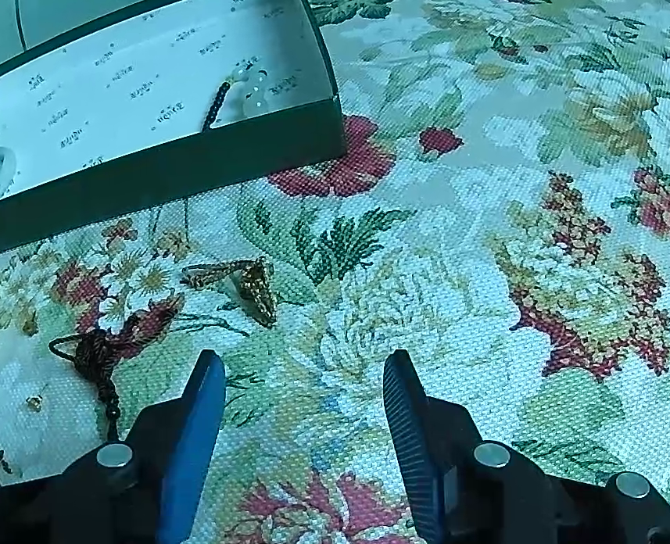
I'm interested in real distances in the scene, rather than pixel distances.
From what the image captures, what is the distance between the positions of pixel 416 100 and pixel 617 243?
0.424ft

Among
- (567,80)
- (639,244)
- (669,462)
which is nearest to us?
(669,462)

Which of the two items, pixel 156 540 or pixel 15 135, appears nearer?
pixel 156 540

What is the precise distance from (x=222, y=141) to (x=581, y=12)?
0.281 meters

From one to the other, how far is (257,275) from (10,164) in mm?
213

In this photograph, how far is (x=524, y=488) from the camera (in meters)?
0.071

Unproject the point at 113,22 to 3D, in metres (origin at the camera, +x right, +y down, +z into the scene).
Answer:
(-0.178, -0.202, 0.323)

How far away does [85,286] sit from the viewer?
20.6 centimetres

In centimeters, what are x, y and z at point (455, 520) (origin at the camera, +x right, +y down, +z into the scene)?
(2.0, 4.1, 7.0)

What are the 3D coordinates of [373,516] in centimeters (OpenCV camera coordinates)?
(1.3, 7.6, 13.7)

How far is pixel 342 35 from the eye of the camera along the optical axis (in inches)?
11.65

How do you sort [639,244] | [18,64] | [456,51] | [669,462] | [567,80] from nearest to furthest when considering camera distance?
[669,462]
[639,244]
[567,80]
[456,51]
[18,64]

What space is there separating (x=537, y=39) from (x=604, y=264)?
17.5cm

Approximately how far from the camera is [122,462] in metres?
0.074

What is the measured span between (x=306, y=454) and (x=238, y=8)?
335 mm

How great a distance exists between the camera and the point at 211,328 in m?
0.185

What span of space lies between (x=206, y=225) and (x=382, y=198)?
8.1cm

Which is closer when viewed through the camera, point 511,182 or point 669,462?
point 669,462

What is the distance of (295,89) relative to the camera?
0.864 feet

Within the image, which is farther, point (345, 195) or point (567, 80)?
point (567, 80)

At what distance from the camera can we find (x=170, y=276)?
20.3 centimetres

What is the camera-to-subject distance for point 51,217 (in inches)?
8.62

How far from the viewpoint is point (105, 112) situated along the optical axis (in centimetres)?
28.9
